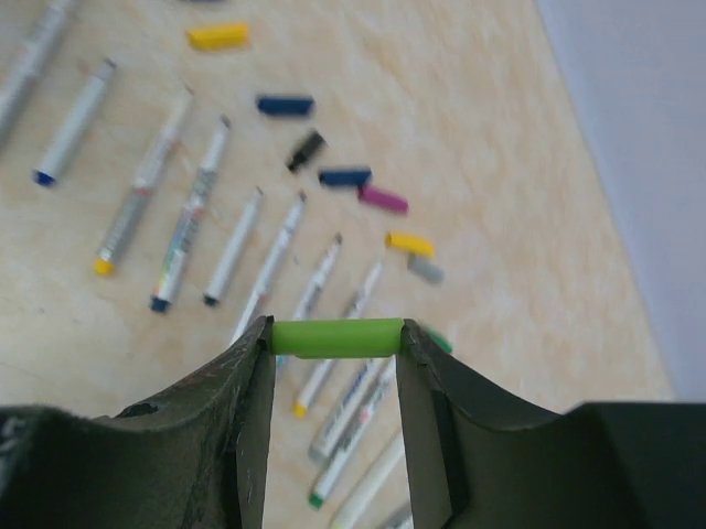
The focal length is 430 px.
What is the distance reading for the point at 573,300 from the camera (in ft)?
1.470

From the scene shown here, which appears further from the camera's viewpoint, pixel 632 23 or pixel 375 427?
pixel 632 23

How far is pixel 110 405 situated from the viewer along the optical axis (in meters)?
0.237

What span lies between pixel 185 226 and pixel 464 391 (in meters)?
0.221

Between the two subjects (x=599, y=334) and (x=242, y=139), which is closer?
(x=242, y=139)

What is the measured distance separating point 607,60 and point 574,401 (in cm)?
38.3

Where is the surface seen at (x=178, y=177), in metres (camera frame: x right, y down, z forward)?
(-0.111, -0.057, 0.272)

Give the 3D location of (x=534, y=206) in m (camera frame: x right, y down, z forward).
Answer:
(0.185, -0.063, 0.439)

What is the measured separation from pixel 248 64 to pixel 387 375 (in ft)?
0.806

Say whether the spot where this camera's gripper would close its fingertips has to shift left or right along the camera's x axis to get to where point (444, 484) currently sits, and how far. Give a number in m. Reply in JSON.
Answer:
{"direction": "right", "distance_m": 0.022}

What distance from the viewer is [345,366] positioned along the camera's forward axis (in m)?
0.309

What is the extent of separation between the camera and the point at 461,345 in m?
0.366

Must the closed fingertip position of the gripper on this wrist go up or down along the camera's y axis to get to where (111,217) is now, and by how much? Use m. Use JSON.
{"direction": "up", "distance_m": 0.050}

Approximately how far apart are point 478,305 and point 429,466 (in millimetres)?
299

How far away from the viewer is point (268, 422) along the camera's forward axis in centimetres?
12.3

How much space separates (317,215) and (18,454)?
28.8 centimetres

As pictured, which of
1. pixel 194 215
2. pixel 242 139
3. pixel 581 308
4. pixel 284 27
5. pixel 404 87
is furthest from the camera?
pixel 581 308

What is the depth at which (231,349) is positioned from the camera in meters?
0.113

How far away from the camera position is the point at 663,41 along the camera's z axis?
443mm

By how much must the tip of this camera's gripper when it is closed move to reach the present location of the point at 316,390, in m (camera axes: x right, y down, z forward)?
(-0.021, 0.062, 0.140)

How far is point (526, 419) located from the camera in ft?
0.220

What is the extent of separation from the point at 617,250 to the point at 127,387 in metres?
0.517

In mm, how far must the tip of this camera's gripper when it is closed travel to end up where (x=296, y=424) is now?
164

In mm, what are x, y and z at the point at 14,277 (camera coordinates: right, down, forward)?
(-178, 5, 225)

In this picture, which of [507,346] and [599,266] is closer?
[507,346]

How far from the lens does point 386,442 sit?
12.46 inches

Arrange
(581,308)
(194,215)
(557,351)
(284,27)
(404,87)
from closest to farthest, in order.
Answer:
(194,215) < (284,27) < (404,87) < (557,351) < (581,308)
